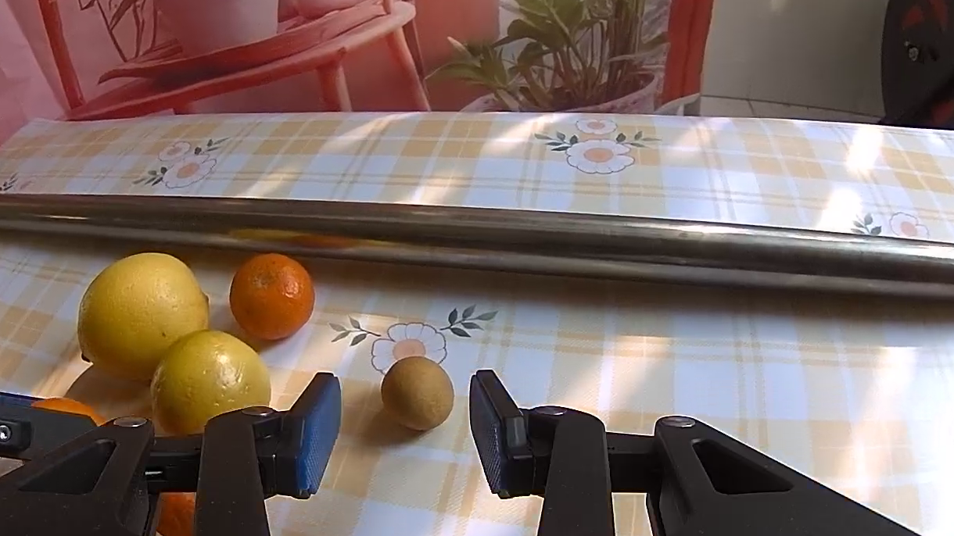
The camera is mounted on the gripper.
1. The tangerine at (x=273, y=288) — how wide is it in reality?
That'd be about 1.4 in.
2. What distance separates the long metal rod at (x=373, y=232) from the tangerine at (x=273, y=288)?
approx 2.0 in
